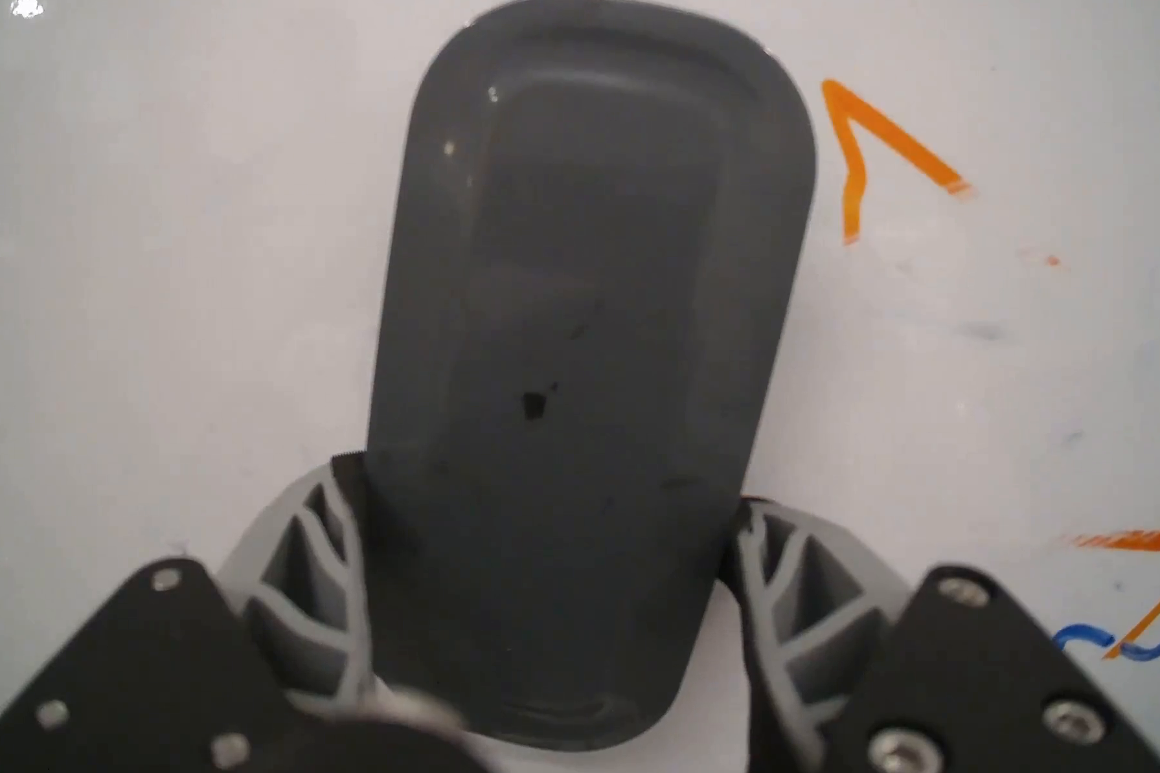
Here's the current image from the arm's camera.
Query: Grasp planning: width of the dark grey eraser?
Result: Roughly 6.2 cm.
